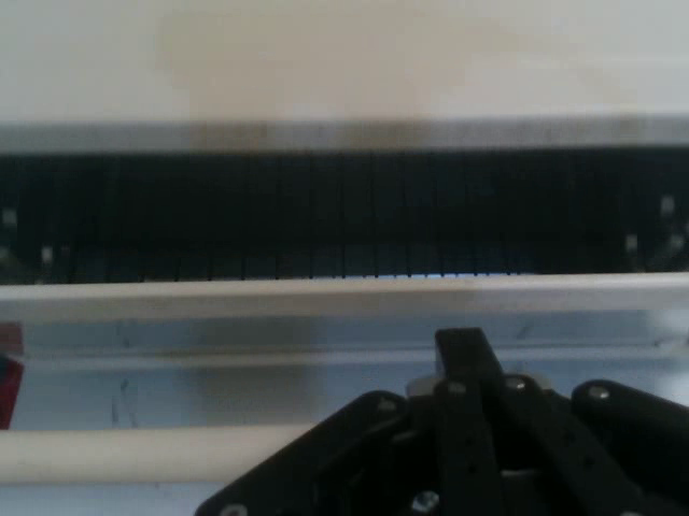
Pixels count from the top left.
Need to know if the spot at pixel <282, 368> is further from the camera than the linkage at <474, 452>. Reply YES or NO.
YES

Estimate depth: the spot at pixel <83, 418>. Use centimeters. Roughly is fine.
Around 45 centimeters.

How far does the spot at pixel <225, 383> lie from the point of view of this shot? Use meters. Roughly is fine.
Around 0.45 meters.

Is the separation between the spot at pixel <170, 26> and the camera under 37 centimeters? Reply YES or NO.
YES

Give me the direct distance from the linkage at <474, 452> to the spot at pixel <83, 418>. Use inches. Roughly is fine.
Around 16 inches, point to point.

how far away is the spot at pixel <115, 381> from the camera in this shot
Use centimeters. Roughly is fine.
Estimated at 46 centimeters.

